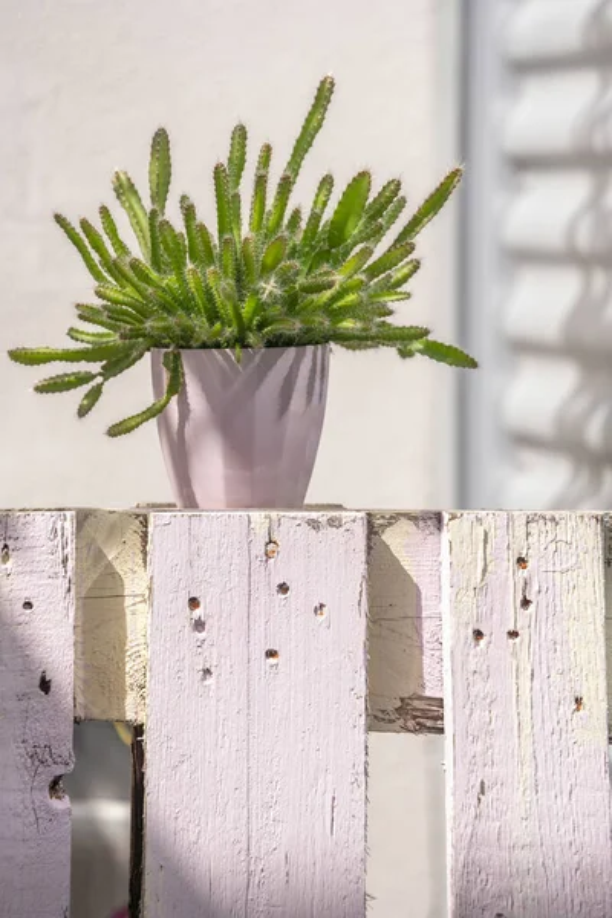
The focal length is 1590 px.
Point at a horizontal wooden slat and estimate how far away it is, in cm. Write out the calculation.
Pixel: (387, 617)
Endpoints: (78, 614), (439, 623)
Span in pixels = √((439 - 78)² + (623 - 614)²) = 361 px
Physical span ≈ 14.9 cm
Distance = focal length × physical span / span in pixels = 1590 × 14.9 / 361 = 65.6 cm
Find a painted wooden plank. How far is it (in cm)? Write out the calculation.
Pixel: (257, 715)
Endpoints: (251, 917), (260, 513)
Span in pixels = √((260 - 251)² + (917 - 513)²) = 404 px
Physical span ≈ 16.3 cm
Distance = focal length × physical span / span in pixels = 1590 × 16.3 / 404 = 64.2 cm
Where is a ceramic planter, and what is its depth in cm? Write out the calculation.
Pixel: (244, 426)
Endpoints: (173, 491), (328, 348)
Span in pixels = √((328 - 173)² + (491 - 348)²) = 211 px
Physical span ≈ 9.7 cm
Distance = focal length × physical span / span in pixels = 1590 × 9.7 / 211 = 73.1 cm
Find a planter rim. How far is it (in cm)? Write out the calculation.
Pixel: (242, 349)
Endpoints: (149, 351), (329, 346)
Span in pixels = √((329 - 149)² + (351 - 346)²) = 180 px
Physical span ≈ 8.3 cm
Distance = focal length × physical span / span in pixels = 1590 × 8.3 / 180 = 73.3 cm
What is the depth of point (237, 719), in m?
0.64
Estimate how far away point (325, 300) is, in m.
0.71
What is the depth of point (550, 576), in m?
0.64
